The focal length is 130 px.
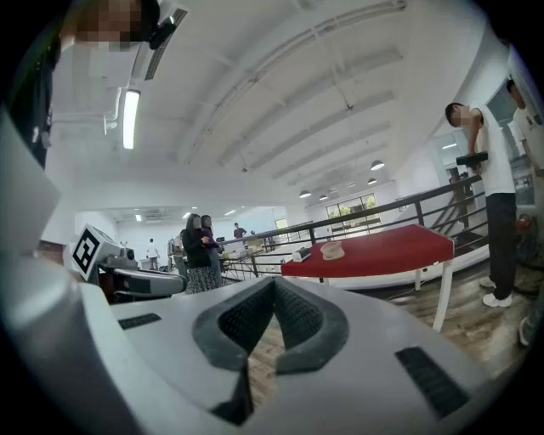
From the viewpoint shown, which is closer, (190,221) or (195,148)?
(190,221)

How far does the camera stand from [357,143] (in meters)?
4.43

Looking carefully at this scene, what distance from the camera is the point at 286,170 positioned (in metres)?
6.20

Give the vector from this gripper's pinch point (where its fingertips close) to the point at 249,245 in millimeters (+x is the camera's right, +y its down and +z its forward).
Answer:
(-451, 581, 2372)

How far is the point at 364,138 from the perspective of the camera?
3.96 metres

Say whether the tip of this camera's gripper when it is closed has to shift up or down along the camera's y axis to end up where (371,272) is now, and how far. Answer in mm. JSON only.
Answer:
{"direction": "down", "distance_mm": 319}

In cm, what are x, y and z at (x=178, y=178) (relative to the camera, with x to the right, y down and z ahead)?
(-299.1, -111.9, 344.3)

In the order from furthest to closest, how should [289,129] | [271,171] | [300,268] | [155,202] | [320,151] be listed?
[271,171], [320,151], [289,129], [155,202], [300,268]

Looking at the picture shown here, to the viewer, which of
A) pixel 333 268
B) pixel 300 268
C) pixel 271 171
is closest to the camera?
pixel 333 268

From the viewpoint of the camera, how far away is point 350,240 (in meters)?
1.29

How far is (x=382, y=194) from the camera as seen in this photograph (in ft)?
18.16

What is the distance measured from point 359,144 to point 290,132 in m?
3.23

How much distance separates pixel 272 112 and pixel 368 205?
6451 millimetres

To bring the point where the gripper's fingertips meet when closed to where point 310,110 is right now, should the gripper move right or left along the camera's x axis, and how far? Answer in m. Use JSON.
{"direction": "right", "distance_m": 1.077}

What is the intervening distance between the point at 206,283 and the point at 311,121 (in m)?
4.93

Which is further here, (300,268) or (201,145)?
(201,145)

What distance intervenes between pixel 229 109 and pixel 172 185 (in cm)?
285.2

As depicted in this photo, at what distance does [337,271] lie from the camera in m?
0.78

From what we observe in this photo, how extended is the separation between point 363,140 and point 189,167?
6.72m

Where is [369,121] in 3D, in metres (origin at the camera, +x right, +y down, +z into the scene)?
(3.400, -3.275, 3.252)

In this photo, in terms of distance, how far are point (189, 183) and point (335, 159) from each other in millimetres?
6429

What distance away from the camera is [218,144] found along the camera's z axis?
3.43 m

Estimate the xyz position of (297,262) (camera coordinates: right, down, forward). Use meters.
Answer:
(0.208, 0.408, 1.037)

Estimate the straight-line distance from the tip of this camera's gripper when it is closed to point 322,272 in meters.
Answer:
0.90

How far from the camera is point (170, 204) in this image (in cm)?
327.9

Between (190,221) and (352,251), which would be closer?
(352,251)

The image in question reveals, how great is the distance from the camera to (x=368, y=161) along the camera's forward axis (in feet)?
18.20
